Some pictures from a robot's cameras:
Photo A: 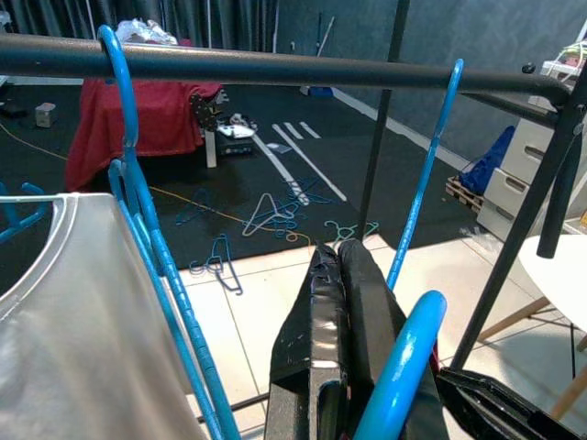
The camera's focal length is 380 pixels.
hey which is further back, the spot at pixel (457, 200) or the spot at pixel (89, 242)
the spot at pixel (457, 200)

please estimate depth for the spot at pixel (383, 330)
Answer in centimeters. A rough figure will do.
7 centimeters

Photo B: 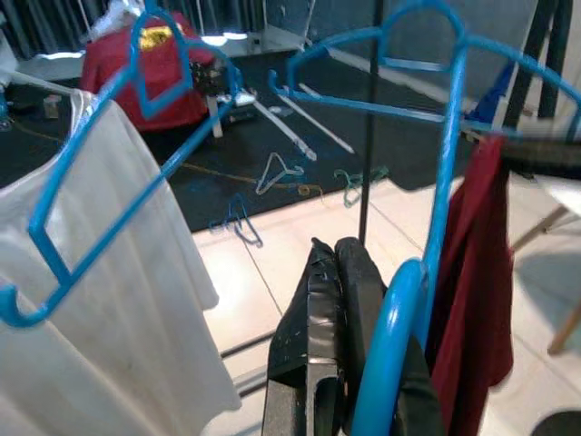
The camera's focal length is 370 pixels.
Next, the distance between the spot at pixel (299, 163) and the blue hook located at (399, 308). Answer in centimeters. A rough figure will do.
160 centimeters

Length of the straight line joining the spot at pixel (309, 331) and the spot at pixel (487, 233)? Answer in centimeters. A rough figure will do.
16 centimeters

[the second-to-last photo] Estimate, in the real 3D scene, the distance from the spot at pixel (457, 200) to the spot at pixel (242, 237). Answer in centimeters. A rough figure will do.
110 centimeters

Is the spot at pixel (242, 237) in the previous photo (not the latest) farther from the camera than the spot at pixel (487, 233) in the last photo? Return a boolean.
true

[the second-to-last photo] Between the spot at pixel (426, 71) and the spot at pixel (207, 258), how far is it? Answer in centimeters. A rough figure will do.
115 centimeters

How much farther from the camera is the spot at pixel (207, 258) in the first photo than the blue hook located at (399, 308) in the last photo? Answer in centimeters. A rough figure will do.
126 centimeters

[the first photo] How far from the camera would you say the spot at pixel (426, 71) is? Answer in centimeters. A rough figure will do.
29 centimeters

